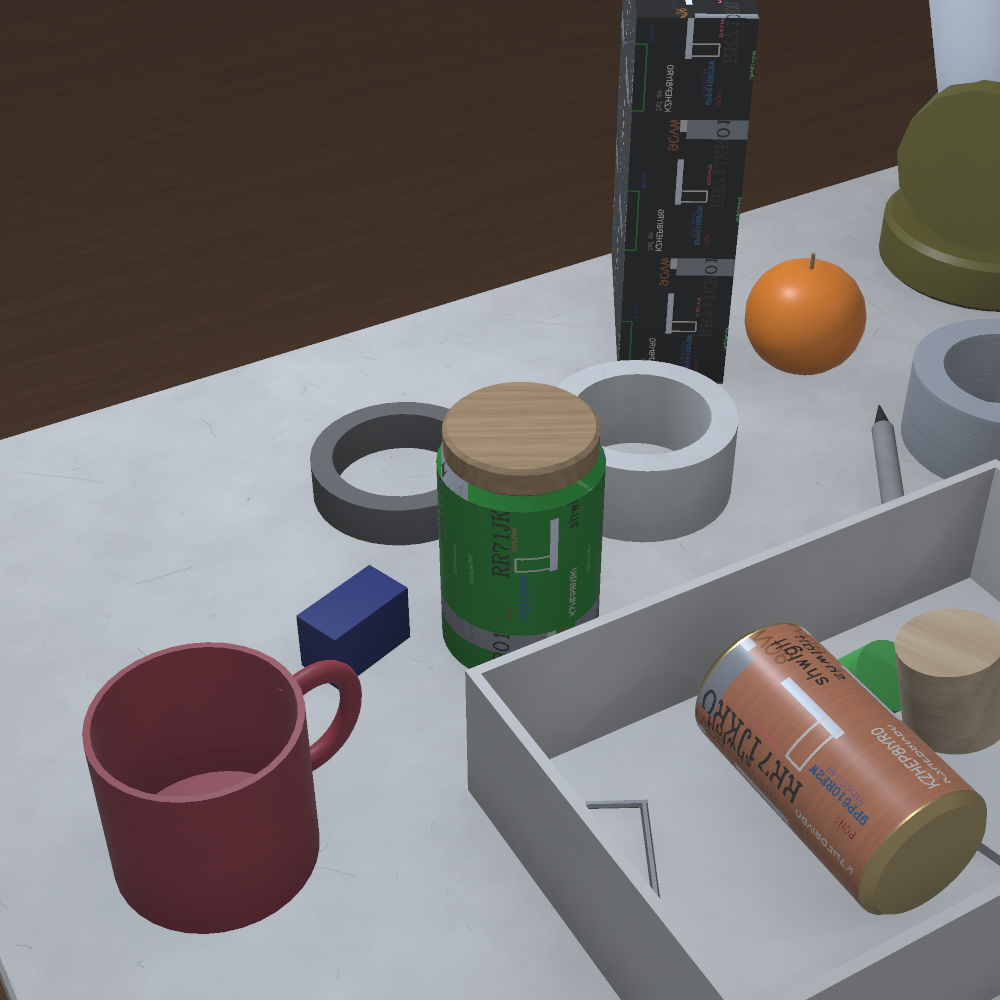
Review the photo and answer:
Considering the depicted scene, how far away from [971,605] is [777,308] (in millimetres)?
226

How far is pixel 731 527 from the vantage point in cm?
87.3

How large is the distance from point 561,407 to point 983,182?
0.41 metres

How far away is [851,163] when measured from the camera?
9.465ft

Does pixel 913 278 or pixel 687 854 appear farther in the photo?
pixel 913 278

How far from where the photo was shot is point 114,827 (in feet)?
2.11

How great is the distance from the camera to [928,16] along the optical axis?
3.42 m

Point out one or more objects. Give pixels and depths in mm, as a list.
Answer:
- block (355, 622): 766 mm
- can (840, 769): 652 mm

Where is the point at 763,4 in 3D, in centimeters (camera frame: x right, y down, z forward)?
(57.1, -107.3, 347.9)

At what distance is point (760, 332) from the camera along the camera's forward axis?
0.96 metres

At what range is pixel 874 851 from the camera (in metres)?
0.63

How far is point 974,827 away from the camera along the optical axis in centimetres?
65.2

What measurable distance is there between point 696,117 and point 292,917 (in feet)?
1.55

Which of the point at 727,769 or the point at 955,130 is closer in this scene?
the point at 727,769

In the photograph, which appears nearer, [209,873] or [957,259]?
[209,873]

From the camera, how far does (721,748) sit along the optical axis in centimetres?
70.9

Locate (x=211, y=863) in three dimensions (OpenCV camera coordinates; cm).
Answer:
(-11.5, 14.5, 63.9)

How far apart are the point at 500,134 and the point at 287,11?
0.76 meters
